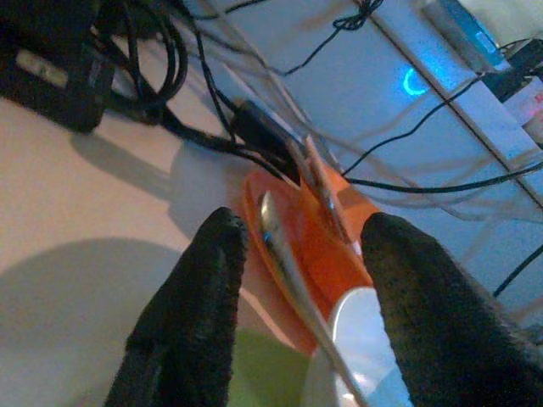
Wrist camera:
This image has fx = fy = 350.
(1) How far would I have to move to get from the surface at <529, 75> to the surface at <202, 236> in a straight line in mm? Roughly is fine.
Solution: Around 547mm.
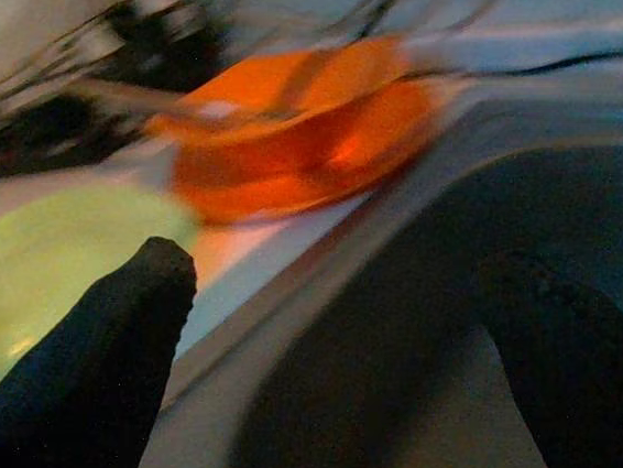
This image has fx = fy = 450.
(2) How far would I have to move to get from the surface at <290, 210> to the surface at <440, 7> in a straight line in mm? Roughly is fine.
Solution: Around 260mm.
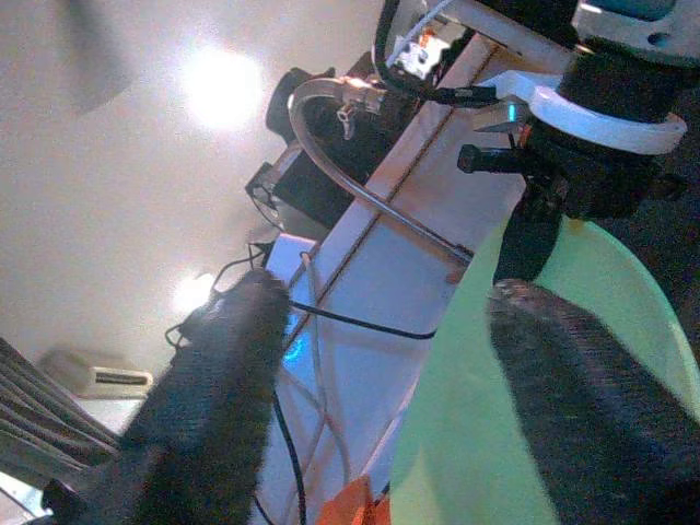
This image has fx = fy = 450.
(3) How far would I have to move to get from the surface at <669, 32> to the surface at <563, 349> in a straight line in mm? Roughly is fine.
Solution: Around 171mm.
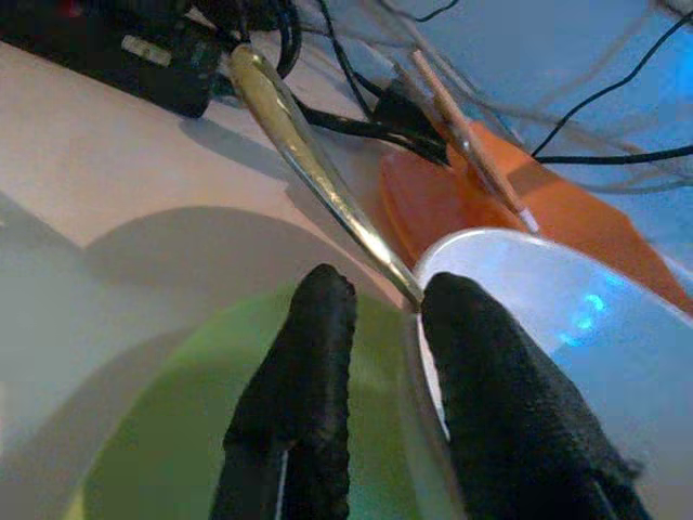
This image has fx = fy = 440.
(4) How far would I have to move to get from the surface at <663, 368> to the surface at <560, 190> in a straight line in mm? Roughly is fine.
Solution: Around 206mm.
